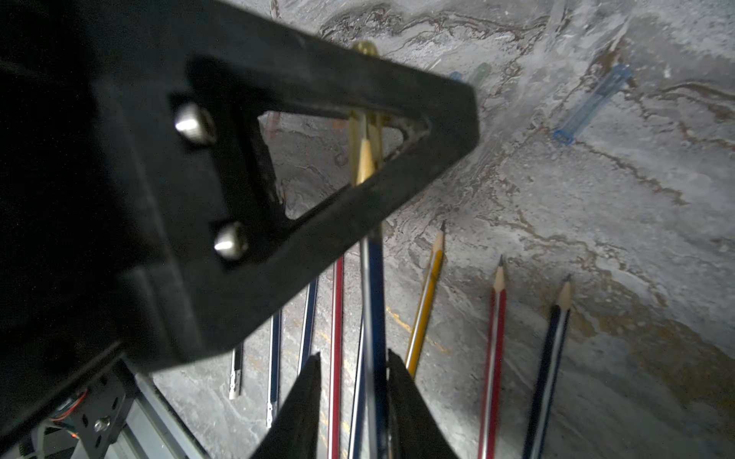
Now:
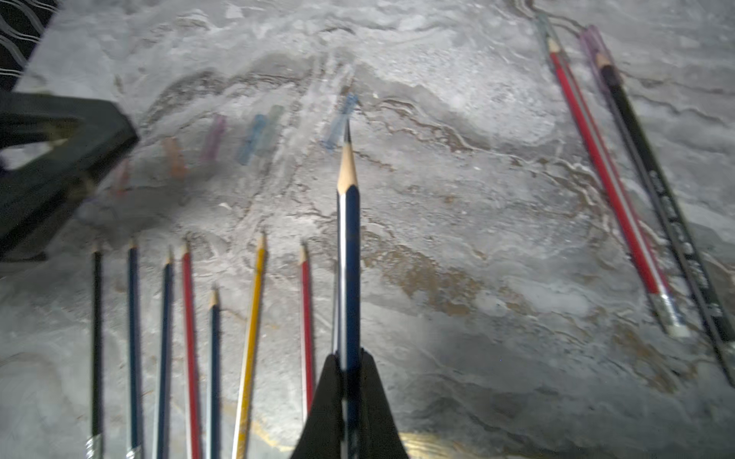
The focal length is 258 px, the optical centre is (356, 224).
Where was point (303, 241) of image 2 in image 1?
[502, 260]
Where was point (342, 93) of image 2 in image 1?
[599, 61]
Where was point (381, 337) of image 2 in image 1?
[613, 436]
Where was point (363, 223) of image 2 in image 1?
[607, 266]
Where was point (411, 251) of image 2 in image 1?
[698, 339]
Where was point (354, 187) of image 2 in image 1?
moved
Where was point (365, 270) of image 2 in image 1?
[600, 334]
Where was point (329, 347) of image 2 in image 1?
[522, 409]
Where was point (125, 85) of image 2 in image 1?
[282, 10]
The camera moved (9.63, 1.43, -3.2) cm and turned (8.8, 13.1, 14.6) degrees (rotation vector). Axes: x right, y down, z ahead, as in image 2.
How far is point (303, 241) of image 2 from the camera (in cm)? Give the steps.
Same point in image 1: (502, 260)
Lens distortion: small
Without the rotation = (502, 260) rotated by (-8.8, -13.1, -14.6) degrees = (443, 267)
Disparity in x = 443 - 303 = 140 px
Pixels from centre = 443 - 356 = 87 px
Depth = (focal length × move right - pixels from centre × move ahead) / disparity = (258 × 9.63 - 87 × (-3.2)) / 140 = (2484.54 - (-278.4)) / 140 = 2762.94 / 140 = 19.7 cm
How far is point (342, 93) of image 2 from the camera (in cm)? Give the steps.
Same point in image 1: (599, 61)
Lens distortion: small, but non-square pixels can throw off triangulation
Estimated depth ≈ 23.2 cm
